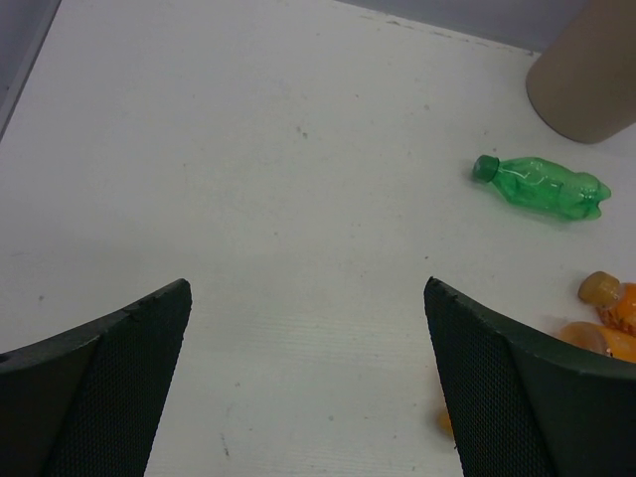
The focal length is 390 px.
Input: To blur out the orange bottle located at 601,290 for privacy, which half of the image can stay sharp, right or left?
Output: left
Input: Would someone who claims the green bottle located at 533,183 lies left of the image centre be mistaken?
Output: yes
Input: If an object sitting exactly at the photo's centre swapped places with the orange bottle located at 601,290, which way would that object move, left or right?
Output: right
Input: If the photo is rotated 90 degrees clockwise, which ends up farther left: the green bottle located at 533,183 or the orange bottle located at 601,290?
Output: the orange bottle
